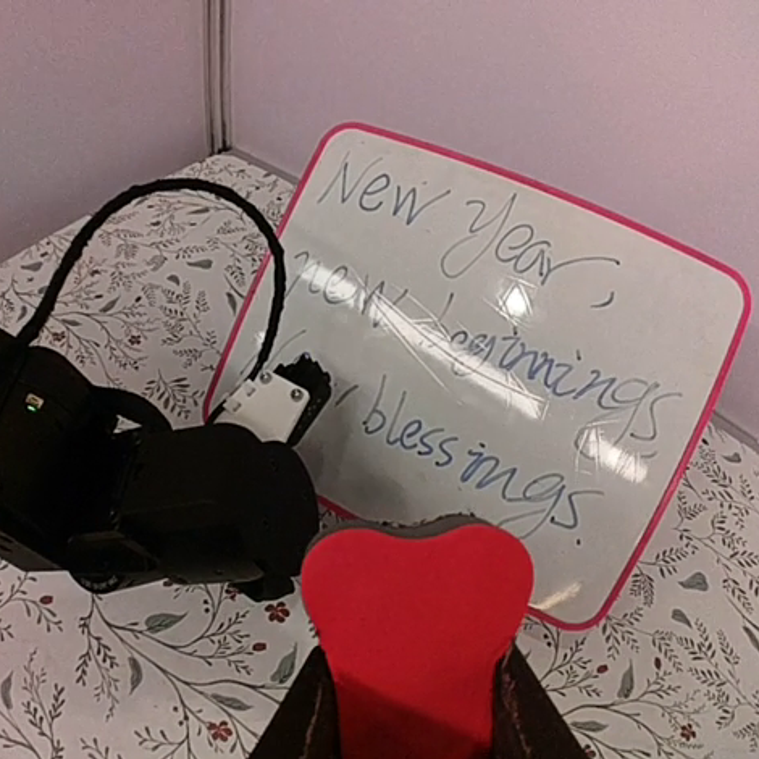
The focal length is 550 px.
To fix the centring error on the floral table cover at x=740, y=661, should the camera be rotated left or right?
Right.
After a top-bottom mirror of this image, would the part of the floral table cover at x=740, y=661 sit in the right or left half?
Right.
